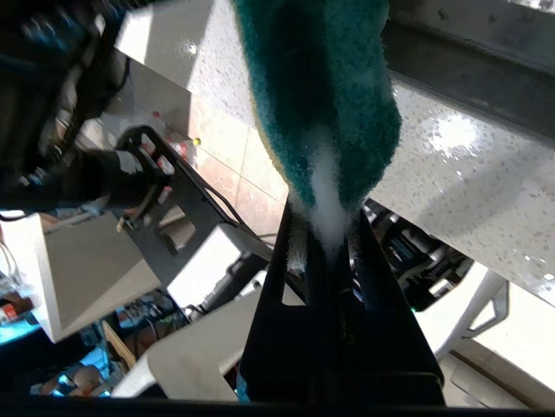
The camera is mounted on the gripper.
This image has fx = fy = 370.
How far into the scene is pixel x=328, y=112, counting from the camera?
0.085 meters.
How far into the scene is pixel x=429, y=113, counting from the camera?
0.270 meters.
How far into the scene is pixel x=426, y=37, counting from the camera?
0.429 meters.
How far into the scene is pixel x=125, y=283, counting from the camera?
1.674 meters.
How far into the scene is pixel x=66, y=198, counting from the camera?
0.439 meters.
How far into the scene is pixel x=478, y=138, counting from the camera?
0.253 meters.
